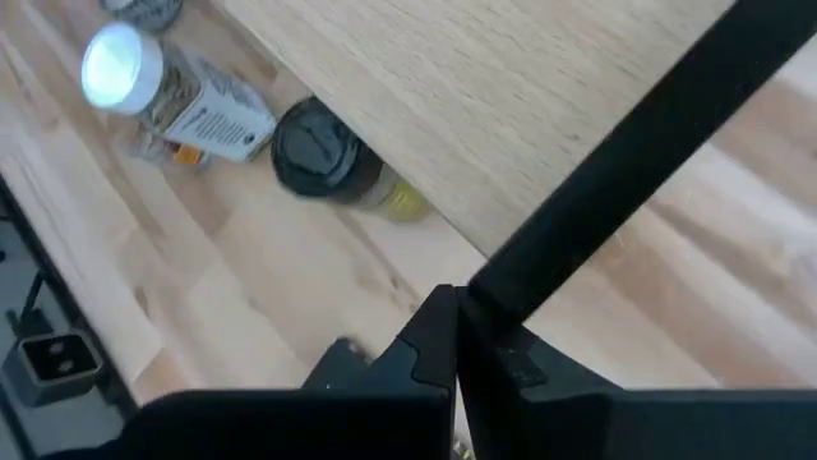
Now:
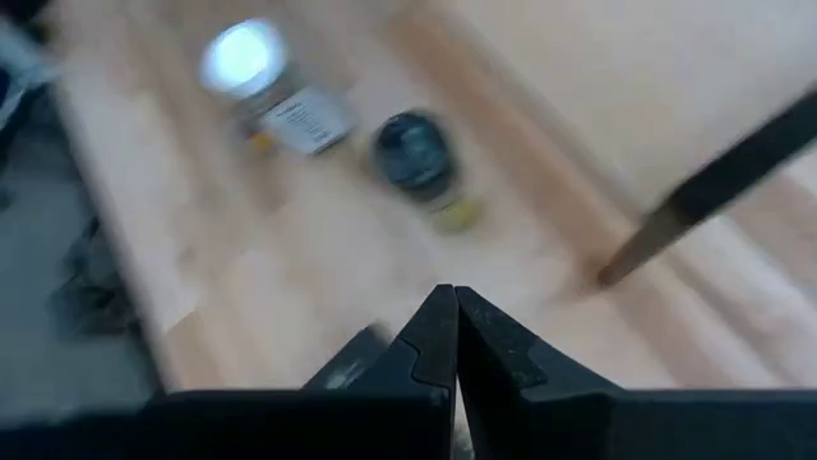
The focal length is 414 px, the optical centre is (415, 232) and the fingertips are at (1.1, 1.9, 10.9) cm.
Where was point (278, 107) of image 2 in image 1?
[181, 118]
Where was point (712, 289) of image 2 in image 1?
[715, 238]
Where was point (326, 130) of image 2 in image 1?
[249, 131]
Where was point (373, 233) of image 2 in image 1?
[323, 236]
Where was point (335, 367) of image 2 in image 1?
[320, 377]
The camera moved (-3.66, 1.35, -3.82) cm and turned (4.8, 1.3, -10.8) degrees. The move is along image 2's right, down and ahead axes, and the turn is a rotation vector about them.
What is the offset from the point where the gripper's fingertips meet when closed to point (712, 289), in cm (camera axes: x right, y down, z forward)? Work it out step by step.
In image 1: (715, 238)
Lens distortion: small
With the camera's turn undone = (715, 238) rotated by (-4.8, -1.3, 10.8) degrees = (694, 327)
Disparity in y = 327 - 289 = 38 px
Pixels from centre = 327 - 232 = 95 px
Depth = (focal length · move down - pixels from centre · move ahead) / disparity = (414 · 1.35 - 95 · (-3.82)) / 38 = (558.9 - (-362.9)) / 38 = 921.8 / 38 = 24.3 cm
Right of the camera ≈ 17.6 cm
Down from the camera ≈ 3.4 cm
Offset = (right, down, depth) - fingertips = (17.6, 3.4, 24.3) - (1.1, 1.9, 10.9) = (16.5, 1.5, 13.4) cm
Would closing now pinch that exact spot? no
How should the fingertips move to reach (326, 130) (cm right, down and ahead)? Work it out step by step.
In image 1: (249, 131)
Lens distortion: small
With the camera's turn undone = (249, 131) rotated by (-4.8, -1.3, 10.8) degrees = (260, 137)
Disparity in x = 260 - 326 = -66 px
Pixels from centre = 260 - 415 = -155 px
Depth = (focal length · move right - pixels from centre · move ahead) / disparity = (414 · (-3.66) - (-155) · (-3.82)) / (-66) = (-1515.24 - 592.1) / (-66) = -2107.34 / (-66) = 31.9 cm
Right of the camera = (x - centre x) · depth / focal length = (326 - 415) · 31.9 / 414 = -6.9 cm
Down from the camera = (y - centre y) · depth / focal length = (130 - 232) · 31.9 / 414 = -7.9 cm
Offset = (right, down, depth) - fingertips = (-6.9, -7.9, 31.9) - (1.1, 1.9, 10.9) = (-8.0, -9.8, 21.0) cm
Would closing now pinch that exact spot? no
